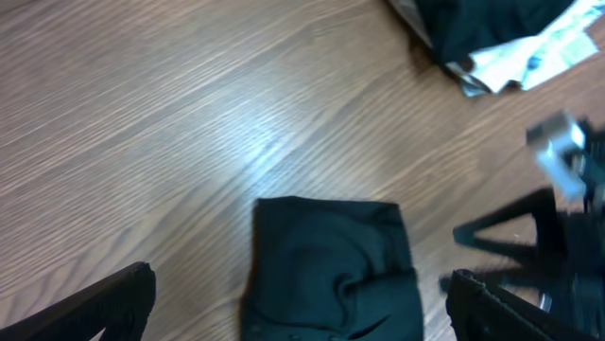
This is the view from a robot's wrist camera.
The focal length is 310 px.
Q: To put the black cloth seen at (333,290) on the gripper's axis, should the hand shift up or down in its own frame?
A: down
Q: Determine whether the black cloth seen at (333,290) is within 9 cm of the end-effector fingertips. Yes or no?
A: no
